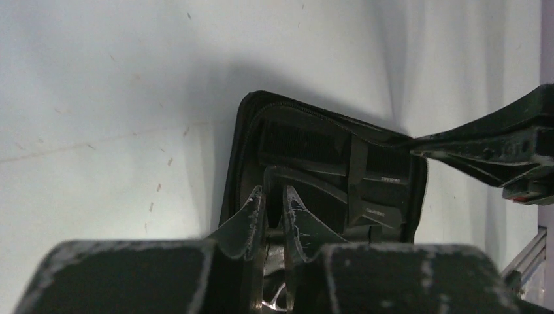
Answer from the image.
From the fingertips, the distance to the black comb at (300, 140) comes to 6.8 cm.
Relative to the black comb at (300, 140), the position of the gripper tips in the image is lower.
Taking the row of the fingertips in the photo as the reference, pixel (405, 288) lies below it.
